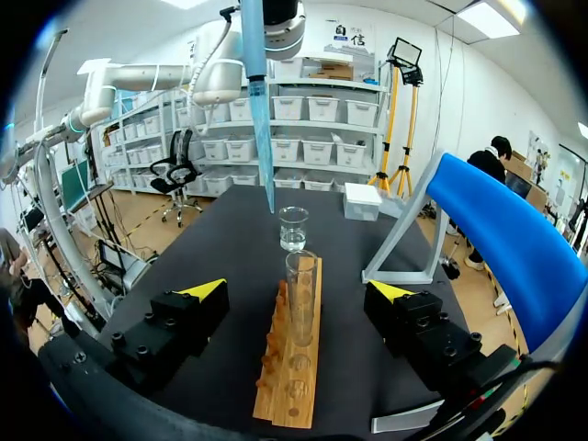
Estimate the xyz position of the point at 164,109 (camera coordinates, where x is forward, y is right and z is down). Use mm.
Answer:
(1822, -1748, -1378)

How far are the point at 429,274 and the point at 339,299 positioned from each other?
203 millimetres

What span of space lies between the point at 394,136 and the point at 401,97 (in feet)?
1.63

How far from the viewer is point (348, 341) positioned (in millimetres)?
245

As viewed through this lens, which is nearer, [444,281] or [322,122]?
[444,281]

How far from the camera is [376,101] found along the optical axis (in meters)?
1.79

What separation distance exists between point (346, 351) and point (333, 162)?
72.00 inches

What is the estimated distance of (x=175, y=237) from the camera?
5.335 feet

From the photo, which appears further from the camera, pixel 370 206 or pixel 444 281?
pixel 370 206

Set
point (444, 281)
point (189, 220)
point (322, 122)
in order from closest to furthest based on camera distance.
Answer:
point (444, 281)
point (322, 122)
point (189, 220)

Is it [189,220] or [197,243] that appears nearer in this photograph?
[197,243]

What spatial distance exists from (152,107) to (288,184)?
6.909ft

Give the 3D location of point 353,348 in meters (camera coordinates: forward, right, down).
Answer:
(0.233, 0.083, 0.202)

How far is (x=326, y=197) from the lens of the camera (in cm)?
67.8

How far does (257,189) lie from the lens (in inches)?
28.68

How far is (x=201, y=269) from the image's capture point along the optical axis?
36.5 centimetres

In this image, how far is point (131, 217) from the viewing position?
1.90 metres

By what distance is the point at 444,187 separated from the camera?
200mm

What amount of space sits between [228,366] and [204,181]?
225.4 centimetres

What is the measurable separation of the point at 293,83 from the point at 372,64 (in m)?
1.03

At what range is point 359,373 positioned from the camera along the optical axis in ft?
0.64

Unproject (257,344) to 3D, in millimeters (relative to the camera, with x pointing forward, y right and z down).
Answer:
(240, -61, 195)

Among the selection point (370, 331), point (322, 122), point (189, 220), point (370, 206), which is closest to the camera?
point (370, 331)
